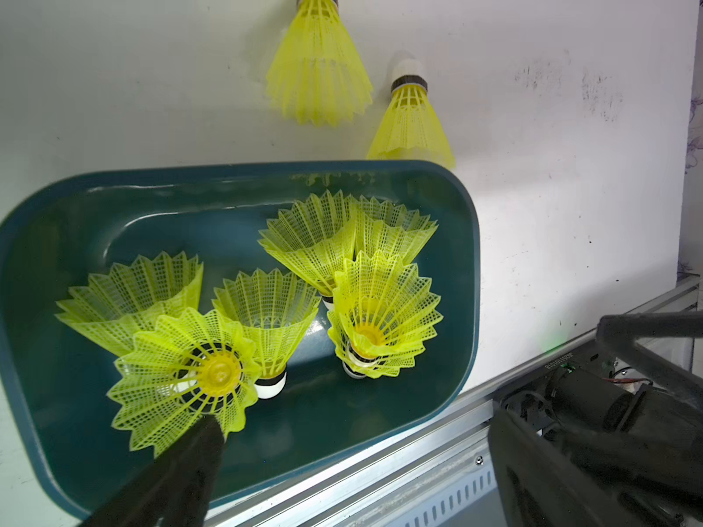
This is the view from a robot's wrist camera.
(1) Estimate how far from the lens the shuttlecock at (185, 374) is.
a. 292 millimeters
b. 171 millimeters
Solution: b.
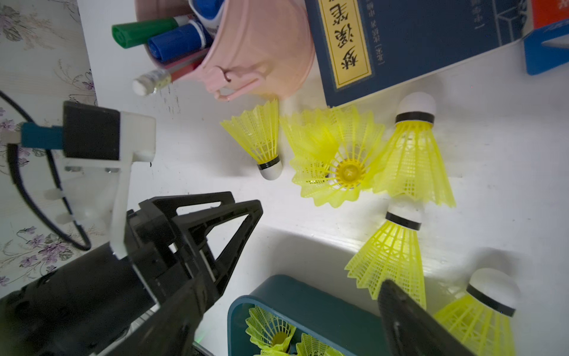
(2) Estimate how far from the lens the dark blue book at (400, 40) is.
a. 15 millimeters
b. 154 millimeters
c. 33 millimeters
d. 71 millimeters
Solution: b.
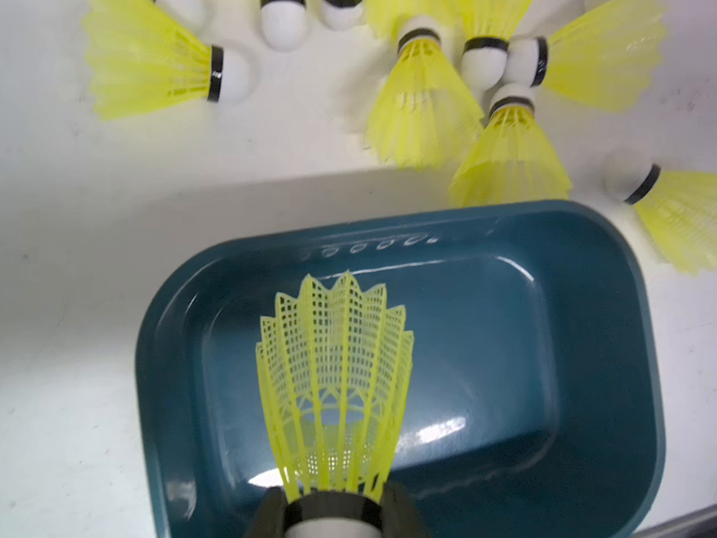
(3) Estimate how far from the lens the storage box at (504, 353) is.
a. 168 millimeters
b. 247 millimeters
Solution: b.
